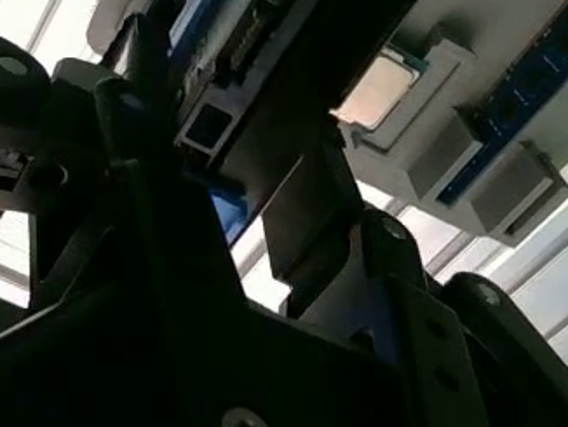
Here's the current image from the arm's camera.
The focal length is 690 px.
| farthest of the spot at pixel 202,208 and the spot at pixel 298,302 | The spot at pixel 298,302 |
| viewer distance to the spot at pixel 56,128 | 10.0 centimetres |
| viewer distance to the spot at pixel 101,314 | 7.8 centimetres |
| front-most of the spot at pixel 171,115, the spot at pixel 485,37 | The spot at pixel 171,115 |
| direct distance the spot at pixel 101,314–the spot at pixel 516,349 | 6.5 centimetres |
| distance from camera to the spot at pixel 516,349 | 11.3 centimetres |
